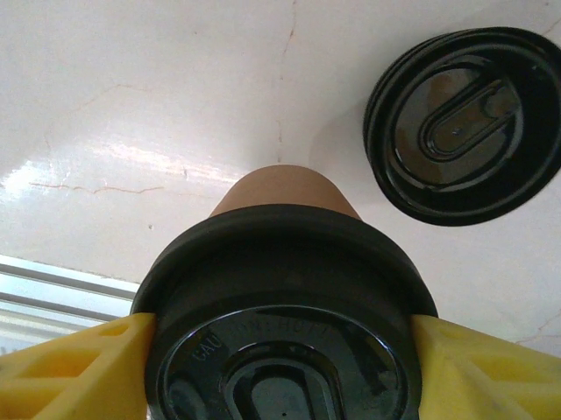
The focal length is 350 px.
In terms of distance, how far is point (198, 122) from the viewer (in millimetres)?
204

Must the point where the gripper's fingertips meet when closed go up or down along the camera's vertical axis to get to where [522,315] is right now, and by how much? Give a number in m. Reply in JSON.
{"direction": "down", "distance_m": 0.047}

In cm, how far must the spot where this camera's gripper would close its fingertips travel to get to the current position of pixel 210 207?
14.7

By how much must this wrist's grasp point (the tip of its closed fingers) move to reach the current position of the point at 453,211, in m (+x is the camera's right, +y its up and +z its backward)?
(0.088, 0.033, -0.081)

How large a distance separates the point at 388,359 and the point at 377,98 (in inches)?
4.87

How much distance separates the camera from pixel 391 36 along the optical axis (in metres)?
0.179

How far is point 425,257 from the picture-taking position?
0.784 ft

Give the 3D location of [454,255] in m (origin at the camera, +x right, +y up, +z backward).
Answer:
(0.122, -0.032, -0.237)

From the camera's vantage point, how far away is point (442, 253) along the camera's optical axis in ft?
0.775

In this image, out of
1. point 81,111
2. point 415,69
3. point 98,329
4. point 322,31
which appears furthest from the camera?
point 81,111

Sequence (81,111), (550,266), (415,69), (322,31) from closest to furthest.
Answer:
1. (415,69)
2. (322,31)
3. (81,111)
4. (550,266)

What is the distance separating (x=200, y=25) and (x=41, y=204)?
16.1 centimetres

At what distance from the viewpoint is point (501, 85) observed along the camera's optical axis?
15.6cm

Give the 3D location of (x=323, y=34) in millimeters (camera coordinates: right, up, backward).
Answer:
(24, 92, -180)

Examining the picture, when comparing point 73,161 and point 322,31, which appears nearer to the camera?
point 322,31

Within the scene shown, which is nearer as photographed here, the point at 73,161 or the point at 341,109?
the point at 341,109

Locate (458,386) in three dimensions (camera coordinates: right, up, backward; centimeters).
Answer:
(3.5, -3.4, -6.7)

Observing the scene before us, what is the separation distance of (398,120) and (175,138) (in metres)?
0.128

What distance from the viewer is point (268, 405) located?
8.3 cm

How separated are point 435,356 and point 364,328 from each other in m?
0.018

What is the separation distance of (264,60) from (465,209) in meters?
0.132

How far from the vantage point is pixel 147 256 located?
24.9cm

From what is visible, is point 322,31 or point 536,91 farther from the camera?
point 322,31

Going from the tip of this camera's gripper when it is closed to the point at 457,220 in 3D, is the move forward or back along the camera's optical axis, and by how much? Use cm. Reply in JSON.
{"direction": "forward", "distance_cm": 8.0}

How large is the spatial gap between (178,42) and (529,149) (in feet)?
0.604

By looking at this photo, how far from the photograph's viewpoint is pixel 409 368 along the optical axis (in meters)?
0.079

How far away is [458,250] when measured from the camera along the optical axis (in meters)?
0.235
